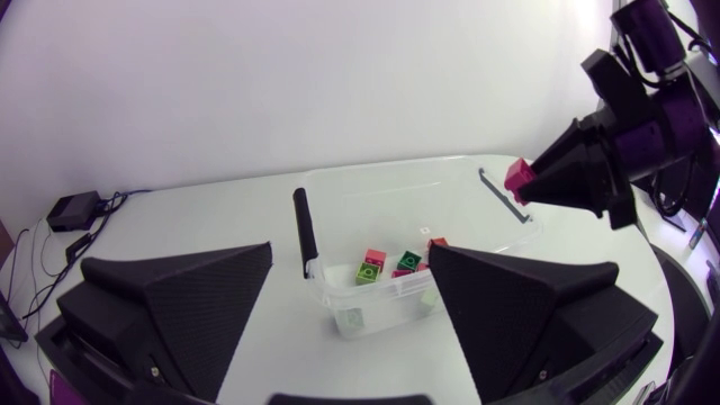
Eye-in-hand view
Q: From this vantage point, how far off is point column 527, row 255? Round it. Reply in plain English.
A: The camera is separated from point column 527, row 255 by 17 inches.
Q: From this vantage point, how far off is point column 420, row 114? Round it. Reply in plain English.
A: The camera is separated from point column 420, row 114 by 26 inches.
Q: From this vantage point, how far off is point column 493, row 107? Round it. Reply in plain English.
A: The camera is separated from point column 493, row 107 by 27 inches.
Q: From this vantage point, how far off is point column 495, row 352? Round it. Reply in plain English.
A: The camera is separated from point column 495, row 352 by 2 inches.
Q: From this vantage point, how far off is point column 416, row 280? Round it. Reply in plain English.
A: The camera is separated from point column 416, row 280 by 8 inches.
